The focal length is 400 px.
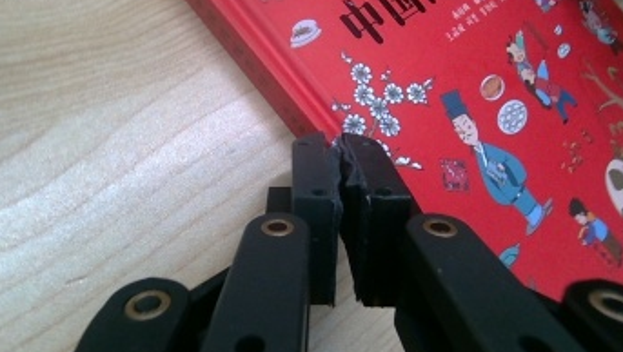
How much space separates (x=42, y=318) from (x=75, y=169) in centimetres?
3.3

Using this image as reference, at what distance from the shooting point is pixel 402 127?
10.4 centimetres

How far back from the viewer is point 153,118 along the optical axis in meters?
0.101

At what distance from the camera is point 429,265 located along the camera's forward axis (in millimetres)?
64

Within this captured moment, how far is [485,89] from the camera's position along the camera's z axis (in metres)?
0.127

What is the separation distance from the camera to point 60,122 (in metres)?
0.092

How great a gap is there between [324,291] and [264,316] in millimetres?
27

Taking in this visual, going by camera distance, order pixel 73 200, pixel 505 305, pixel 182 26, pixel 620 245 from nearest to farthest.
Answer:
pixel 505 305 → pixel 73 200 → pixel 182 26 → pixel 620 245

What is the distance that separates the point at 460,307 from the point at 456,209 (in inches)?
2.04

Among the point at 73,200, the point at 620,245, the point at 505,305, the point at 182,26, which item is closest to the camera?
the point at 505,305

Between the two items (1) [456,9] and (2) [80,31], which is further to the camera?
(1) [456,9]

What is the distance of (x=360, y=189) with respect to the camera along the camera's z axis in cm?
7.9

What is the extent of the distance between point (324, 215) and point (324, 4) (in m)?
0.063

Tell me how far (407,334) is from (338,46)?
0.071 meters

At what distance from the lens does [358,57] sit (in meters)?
0.105

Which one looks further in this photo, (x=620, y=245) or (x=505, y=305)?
(x=620, y=245)

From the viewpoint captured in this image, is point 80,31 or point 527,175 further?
point 527,175

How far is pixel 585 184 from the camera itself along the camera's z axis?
134 mm

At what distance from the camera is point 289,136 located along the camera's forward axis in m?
0.113

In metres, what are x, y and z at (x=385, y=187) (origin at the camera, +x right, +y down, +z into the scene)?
(0.014, 0.002, 0.075)

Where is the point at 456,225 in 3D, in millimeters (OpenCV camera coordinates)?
(26, 9, 71)

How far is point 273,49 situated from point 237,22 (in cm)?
1.1

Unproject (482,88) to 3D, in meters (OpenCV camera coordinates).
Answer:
(0.054, -0.028, 0.127)
